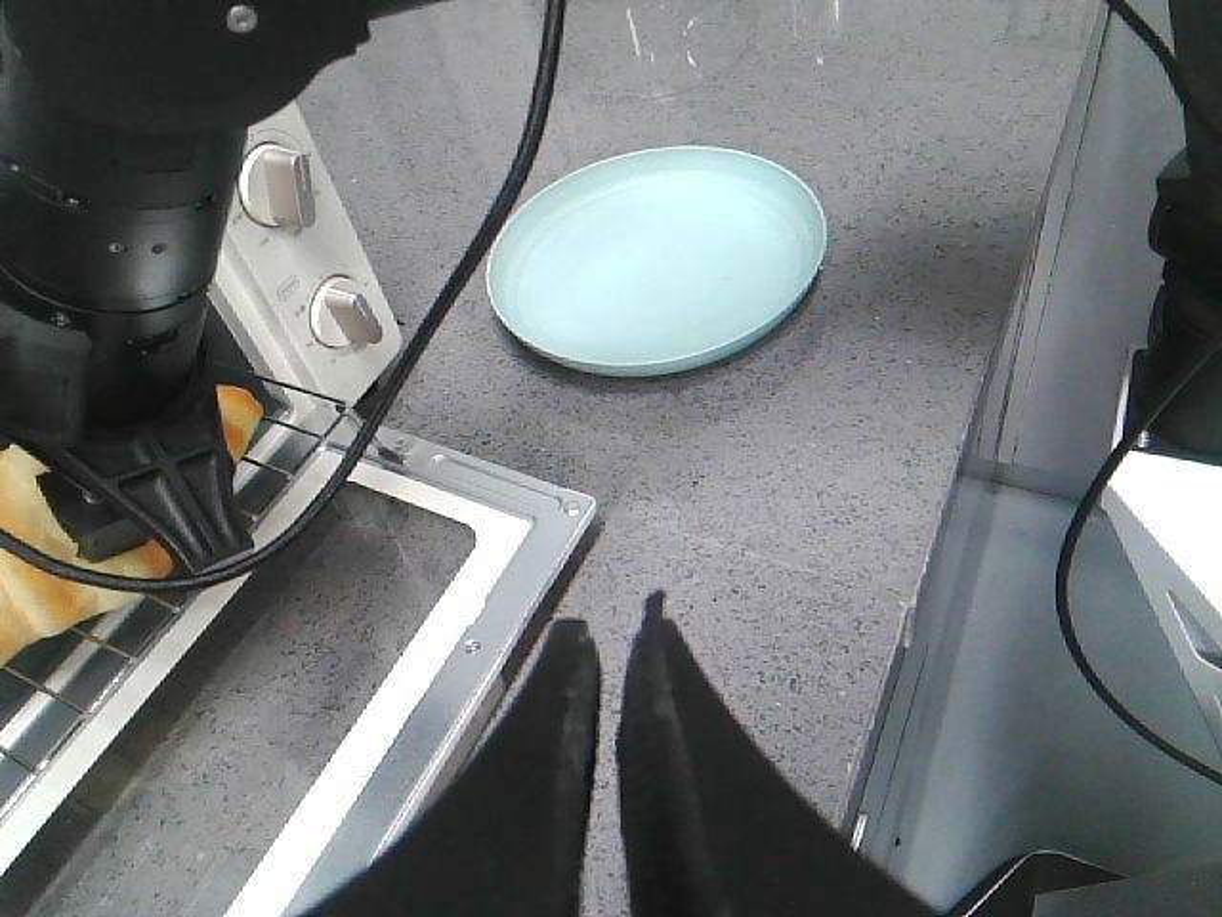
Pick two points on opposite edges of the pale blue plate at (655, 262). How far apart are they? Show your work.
True span ≈ 19.4 cm
Edges: (493, 303), (823, 220)
Span in the image = √((823 - 493)² + (303 - 220)²) = 340 px
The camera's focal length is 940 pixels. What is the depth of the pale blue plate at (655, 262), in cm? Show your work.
Depth = focal length × true span / span in the image = 940 × 19.4 / 340 = 53.6 cm
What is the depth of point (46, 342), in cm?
25.1
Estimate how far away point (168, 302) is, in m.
0.254
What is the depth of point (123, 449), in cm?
28.9
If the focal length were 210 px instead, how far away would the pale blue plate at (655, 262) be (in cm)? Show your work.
Depth = focal length × true span / span in the image = 210 × 19.4 / 340 = 12.0 cm
